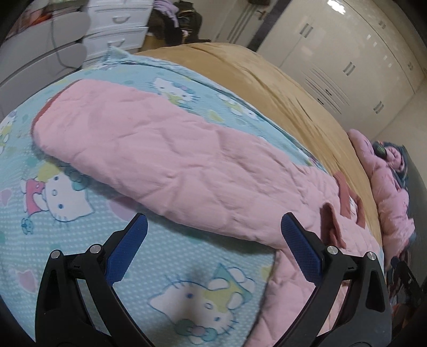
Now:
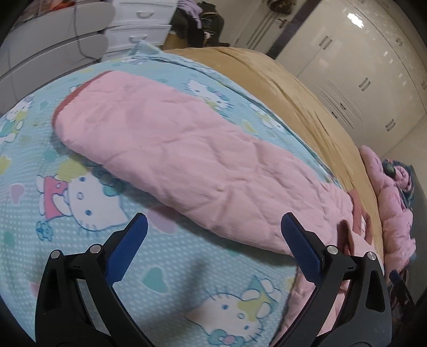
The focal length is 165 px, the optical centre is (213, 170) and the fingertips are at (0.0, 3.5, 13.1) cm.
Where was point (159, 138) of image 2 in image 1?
[114, 134]
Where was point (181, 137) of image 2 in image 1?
[135, 131]
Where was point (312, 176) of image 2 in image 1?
[284, 159]
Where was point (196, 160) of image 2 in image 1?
[146, 150]
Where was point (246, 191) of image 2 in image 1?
[200, 176]
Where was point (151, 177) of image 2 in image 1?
[105, 169]
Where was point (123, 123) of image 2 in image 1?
[86, 125]
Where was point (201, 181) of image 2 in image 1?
[149, 168]
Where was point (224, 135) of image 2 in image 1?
[179, 125]
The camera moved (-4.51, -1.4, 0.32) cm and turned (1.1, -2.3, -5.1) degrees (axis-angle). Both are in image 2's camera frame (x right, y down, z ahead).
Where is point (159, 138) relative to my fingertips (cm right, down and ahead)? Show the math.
Same point in image 1: (114, 134)
Lens distortion: too large to triangulate
Depth ≈ 15.7 cm
Right of the camera ≈ -5.4 cm
Down from the camera ≈ -3.2 cm
Offset = (right, down, depth) - fingertips = (-5.4, -3.2, 15.7) - (0.0, 3.5, 13.1) = (-5.4, -6.7, 2.6) cm
If I closed now, would that point be between the fingertips? no
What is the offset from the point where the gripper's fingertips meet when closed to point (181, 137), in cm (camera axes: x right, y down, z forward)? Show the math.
Same point in image 1: (135, 131)
Lens distortion: too large to triangulate
Depth ≈ 17.1 cm
Right of the camera = (x - centre x) · depth / focal length = (181 - 213) · 17.1 / 165 = -3.3 cm
Down from the camera = (y - centre y) · depth / focal length = (137 - 170) · 17.1 / 165 = -3.4 cm
Offset = (right, down, depth) - fingertips = (-3.3, -3.4, 17.1) - (0.0, 3.5, 13.1) = (-3.3, -6.9, 4.0) cm
If I closed now, would that point be between the fingertips? no
